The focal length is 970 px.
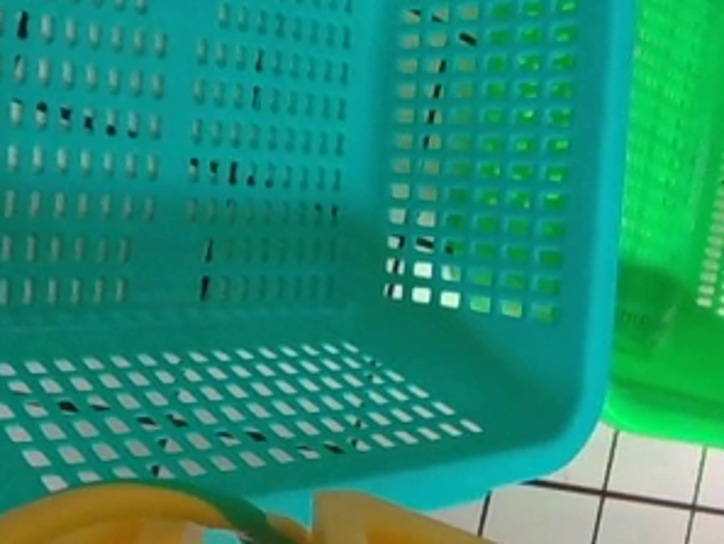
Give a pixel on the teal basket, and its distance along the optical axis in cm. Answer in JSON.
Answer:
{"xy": [201, 81], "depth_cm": 36.2}

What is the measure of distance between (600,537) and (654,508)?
0.055 meters

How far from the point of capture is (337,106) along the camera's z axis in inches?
15.94

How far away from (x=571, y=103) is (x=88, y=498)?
308mm

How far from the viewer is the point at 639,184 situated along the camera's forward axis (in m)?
0.561

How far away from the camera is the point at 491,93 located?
38.5 centimetres

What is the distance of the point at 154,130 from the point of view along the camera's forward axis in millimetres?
352

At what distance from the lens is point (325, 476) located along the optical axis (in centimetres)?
29.1

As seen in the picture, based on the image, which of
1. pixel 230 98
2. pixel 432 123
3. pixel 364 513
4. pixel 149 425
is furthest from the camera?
pixel 432 123

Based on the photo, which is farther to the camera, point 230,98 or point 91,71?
point 230,98

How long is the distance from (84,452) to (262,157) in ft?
0.516

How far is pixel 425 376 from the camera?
0.378m

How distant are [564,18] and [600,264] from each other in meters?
0.092

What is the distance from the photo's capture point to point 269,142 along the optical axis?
1.268 ft

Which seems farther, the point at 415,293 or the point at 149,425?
the point at 415,293

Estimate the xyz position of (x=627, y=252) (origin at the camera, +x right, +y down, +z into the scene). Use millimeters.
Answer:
(146, -12, 558)

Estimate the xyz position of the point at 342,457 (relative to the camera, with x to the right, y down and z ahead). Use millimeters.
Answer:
(-7, 57, 306)

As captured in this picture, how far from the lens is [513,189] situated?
0.376 meters
